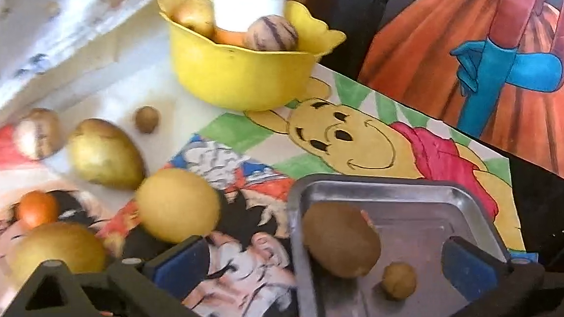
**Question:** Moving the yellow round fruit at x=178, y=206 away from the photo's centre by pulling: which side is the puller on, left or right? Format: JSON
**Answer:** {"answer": "left"}

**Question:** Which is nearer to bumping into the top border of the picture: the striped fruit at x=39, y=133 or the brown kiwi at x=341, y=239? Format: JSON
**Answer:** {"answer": "the striped fruit"}

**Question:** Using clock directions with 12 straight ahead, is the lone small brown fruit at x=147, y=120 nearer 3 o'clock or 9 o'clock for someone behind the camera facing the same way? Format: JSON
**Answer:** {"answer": "9 o'clock"}

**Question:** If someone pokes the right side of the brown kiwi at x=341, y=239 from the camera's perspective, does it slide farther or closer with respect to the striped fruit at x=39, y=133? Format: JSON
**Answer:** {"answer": "closer"}

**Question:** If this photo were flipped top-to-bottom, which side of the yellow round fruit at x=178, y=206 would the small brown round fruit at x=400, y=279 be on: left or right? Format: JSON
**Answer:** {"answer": "right"}

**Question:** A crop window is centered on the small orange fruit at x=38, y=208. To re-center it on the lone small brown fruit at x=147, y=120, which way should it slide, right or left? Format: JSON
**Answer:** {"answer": "right"}

